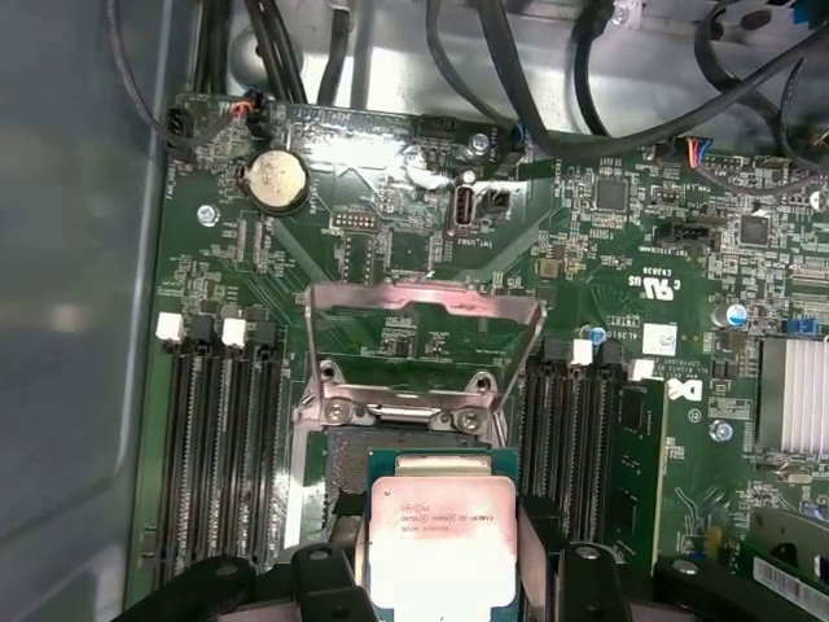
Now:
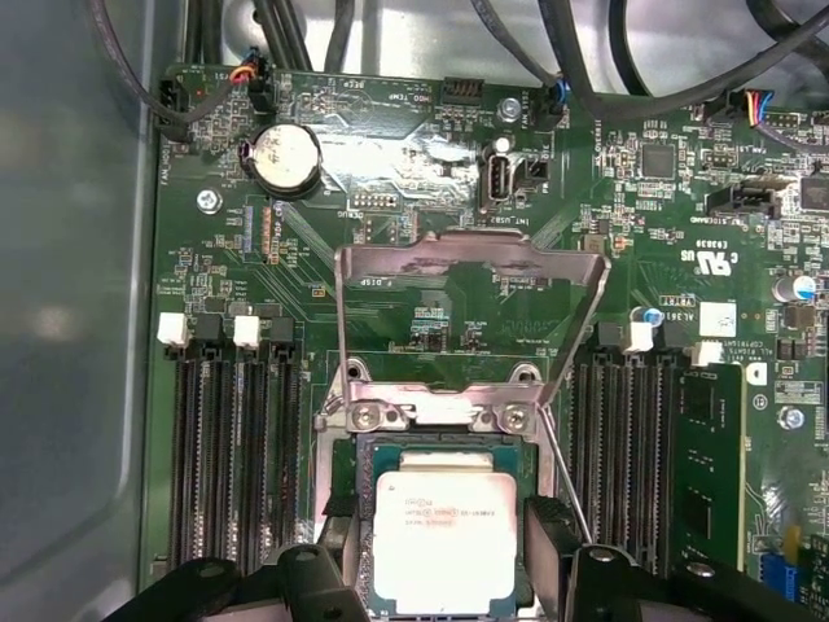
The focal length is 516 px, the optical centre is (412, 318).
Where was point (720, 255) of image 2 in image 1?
[664, 282]
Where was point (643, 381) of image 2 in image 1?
[586, 392]
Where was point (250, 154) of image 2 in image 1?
[245, 176]
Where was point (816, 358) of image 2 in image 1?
[747, 378]
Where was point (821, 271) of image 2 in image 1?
[756, 300]
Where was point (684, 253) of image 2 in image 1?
[631, 278]
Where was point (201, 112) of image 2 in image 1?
[204, 138]
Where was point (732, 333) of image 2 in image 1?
[672, 352]
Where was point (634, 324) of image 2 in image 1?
[577, 341]
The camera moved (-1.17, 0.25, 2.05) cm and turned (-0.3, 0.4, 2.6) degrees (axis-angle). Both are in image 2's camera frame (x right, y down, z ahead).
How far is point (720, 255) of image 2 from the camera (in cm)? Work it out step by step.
In image 1: (664, 282)
Lens distortion: small
Without the rotation = (664, 282) rotated by (0.3, -0.4, -2.6) degrees = (658, 268)
Shift in x = 658 - 720 = -62 px
Pixels from centre = 658 - 412 = 246 px
Depth = (focal length · move right - pixels from centre · move ahead) / shift = (516 · (-1.17) - 246 · 2.05) / (-62) = (-603.72 - 504.3) / (-62) = -1108.02 / (-62) = 17.9 cm
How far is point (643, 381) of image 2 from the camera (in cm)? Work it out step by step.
In image 1: (586, 392)
Lens distortion: small
Without the rotation = (586, 392) rotated by (0.3, -0.4, -2.6) degrees = (585, 381)
Shift in x = 585 - 643 = -58 px
Pixels from centre = 585 - 412 = 173 px
Depth = (focal length · move right - pixels from centre · move ahead) / shift = (516 · (-1.17) - 173 · 2.05) / (-58) = (-603.72 - 354.65) / (-58) = -958.37 / (-58) = 16.5 cm
